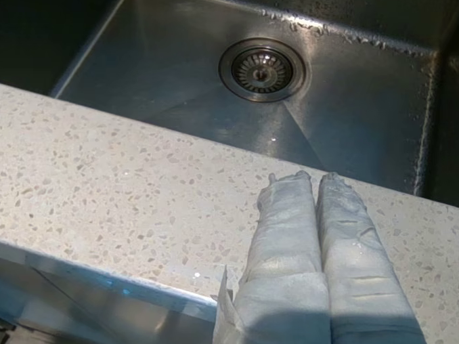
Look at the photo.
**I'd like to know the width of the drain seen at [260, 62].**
4.6 in

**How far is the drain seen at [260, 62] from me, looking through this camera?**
23.8 in

